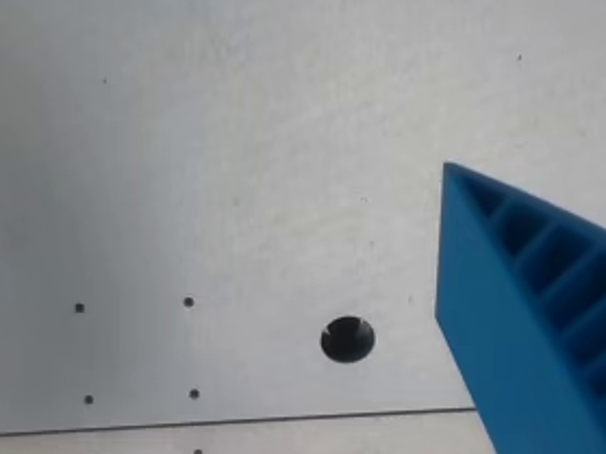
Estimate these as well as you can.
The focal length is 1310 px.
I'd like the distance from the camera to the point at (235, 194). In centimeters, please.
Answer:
41.4 centimeters.
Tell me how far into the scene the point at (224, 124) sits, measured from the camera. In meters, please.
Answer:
About 0.403 meters from the camera.
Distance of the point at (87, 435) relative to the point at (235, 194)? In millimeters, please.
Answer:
approx 103 millimeters
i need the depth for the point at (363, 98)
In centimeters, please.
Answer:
About 40.4 centimeters from the camera.
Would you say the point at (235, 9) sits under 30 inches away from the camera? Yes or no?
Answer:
Yes.
